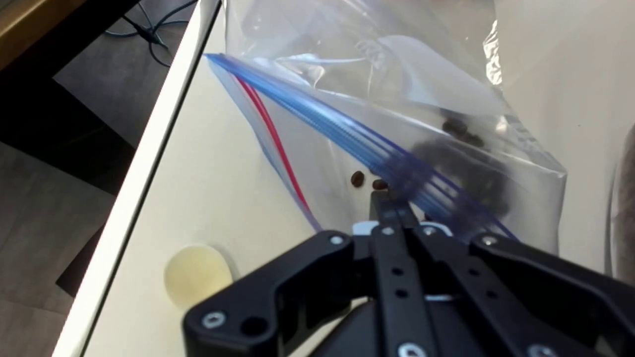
measured depth of the point at (185, 184) (inches): 9.3
distance between the point at (145, 340) and the point at (185, 184) (inches): 3.7
distance between the point at (189, 144) and the point at (83, 228) (inches): 39.9
the point at (83, 228)/the point at (293, 219) farther from lens: point at (83, 228)
range the point at (293, 219) to the point at (78, 327) (inches): 5.4
